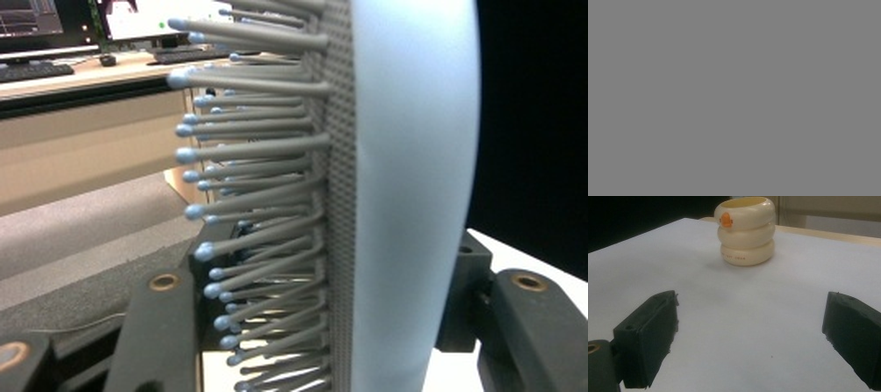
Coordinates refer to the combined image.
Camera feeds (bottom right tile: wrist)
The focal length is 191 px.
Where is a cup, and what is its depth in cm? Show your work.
Pixel: (747, 231)
Endpoints: (718, 231), (774, 231)
Span in pixels = 774 - 718 = 56 px
Real span ≈ 9.5 cm
Depth = focal length * real span / span in pixels = 191 * 9.5 / 56 = 32.4 cm
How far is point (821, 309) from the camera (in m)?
0.232
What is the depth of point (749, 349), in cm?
19.9
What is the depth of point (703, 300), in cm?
27.5
